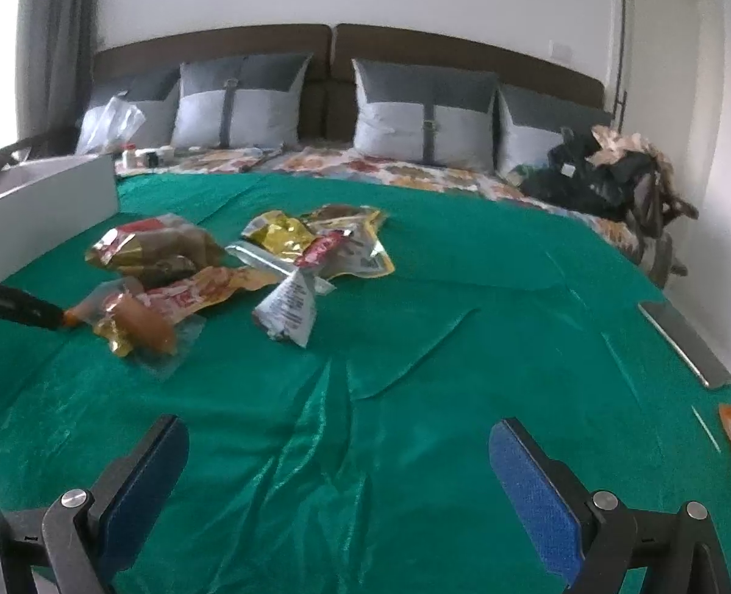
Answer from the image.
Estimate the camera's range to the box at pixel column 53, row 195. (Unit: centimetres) 34.4 cm or so.
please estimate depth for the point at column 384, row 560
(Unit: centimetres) I'd estimate 14.4 cm.
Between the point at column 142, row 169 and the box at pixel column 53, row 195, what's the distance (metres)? ~0.809 m
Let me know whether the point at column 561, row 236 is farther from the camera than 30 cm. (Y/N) Y.
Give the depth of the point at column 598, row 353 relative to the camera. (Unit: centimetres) That's 30.1 cm.
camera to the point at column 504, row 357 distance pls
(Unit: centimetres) 28.3 cm.
